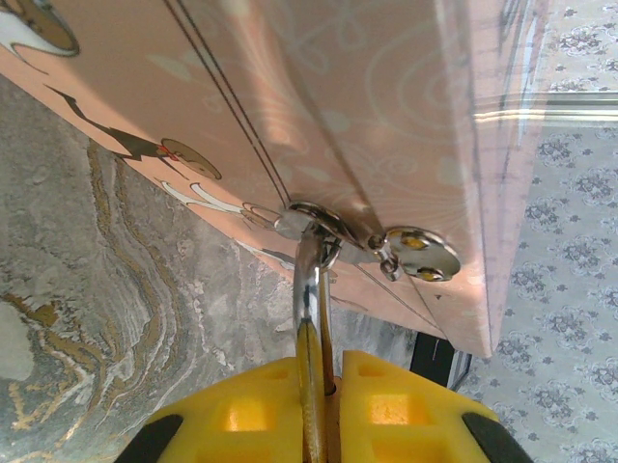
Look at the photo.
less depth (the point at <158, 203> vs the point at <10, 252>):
The point at <10, 252>
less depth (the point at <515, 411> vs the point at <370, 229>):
The point at <370, 229>
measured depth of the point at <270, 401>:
6.9 cm
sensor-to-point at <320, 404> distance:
6.5 cm
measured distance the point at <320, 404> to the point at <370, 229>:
3.4 cm
